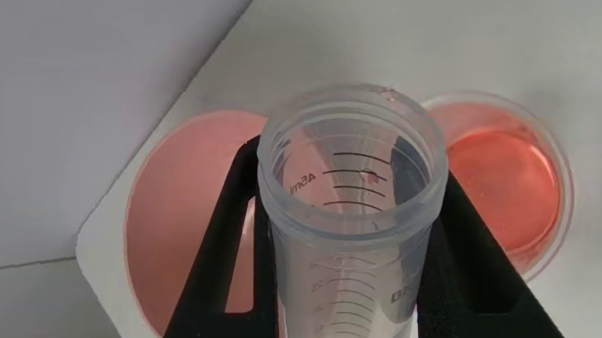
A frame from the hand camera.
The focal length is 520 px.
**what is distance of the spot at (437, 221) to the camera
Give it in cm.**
Around 9.9 cm.

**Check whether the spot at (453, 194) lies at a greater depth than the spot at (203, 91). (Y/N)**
N.

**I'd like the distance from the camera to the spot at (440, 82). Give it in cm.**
Around 31.2 cm.

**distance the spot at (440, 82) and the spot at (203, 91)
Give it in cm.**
Around 17.4 cm.

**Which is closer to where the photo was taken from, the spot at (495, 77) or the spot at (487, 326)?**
The spot at (487, 326).

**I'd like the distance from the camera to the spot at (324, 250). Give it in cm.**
Around 9.3 cm.

